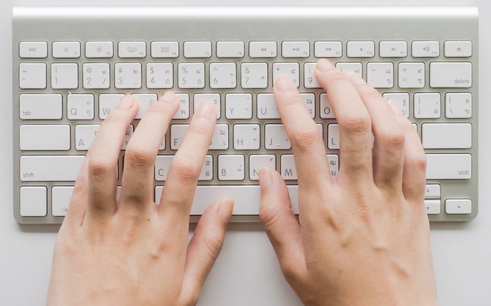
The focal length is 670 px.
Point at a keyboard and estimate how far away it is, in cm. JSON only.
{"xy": [239, 90], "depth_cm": 41.1}
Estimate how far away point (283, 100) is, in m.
0.40
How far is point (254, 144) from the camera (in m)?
0.41
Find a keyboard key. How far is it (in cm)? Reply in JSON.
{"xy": [50, 168], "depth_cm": 41.3}
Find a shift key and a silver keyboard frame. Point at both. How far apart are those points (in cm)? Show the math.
Shift key: pixel (449, 166), depth ≈ 41.5 cm
Silver keyboard frame: pixel (246, 33), depth ≈ 41.1 cm
Gap in the image plane ≈ 14.9 cm
Depth gap = 41.5 - 41.1 = 0.4 cm
Straight-line distance = √(gap in the image plane² + depth gap²) = √(14.9² + 0.4²) = 14.9 cm
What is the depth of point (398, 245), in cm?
39.4
